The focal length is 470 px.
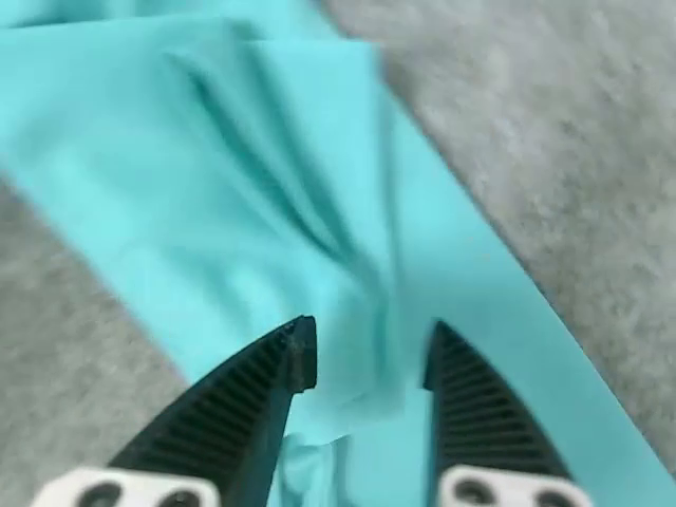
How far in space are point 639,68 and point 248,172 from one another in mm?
137

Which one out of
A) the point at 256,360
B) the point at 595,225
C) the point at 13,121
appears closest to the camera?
the point at 256,360

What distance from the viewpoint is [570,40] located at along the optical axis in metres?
0.159

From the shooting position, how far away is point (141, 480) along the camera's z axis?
0.071 metres

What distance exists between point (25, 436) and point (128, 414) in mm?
38

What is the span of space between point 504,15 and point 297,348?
0.125 meters

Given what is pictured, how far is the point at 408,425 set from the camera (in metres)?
0.185

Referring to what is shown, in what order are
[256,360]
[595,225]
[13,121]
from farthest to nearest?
[595,225]
[13,121]
[256,360]

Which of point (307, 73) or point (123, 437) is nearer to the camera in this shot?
point (307, 73)

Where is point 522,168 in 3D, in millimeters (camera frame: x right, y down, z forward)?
(61, -30, 167)

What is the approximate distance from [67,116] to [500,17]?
0.141 m

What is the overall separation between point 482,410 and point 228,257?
0.334 ft

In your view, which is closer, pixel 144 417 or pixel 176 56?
pixel 176 56

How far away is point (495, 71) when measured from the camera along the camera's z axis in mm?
159

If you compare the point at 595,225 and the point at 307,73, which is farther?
the point at 595,225

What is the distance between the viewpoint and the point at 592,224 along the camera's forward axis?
174 mm

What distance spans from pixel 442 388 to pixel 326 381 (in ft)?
0.264

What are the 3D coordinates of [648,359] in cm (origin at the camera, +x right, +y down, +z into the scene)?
(11.8, 4.2, 18.8)

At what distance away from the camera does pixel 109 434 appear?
175 millimetres

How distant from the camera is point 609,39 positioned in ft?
0.525

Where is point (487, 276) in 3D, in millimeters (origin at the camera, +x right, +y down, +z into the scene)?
(51, 8, 174)

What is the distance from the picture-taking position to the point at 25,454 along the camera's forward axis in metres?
0.174

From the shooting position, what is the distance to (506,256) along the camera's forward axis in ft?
0.568
